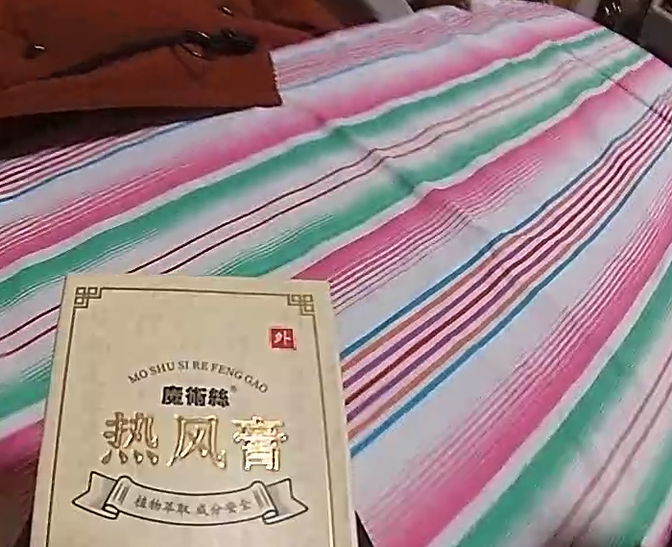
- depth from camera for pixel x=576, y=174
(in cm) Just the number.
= 34.7
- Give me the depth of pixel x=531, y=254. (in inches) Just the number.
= 11.0
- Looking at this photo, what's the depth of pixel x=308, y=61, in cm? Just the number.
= 37.0
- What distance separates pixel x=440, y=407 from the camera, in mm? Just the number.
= 210
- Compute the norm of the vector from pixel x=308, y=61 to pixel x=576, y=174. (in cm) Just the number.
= 18.3
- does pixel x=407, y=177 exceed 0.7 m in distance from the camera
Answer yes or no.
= No
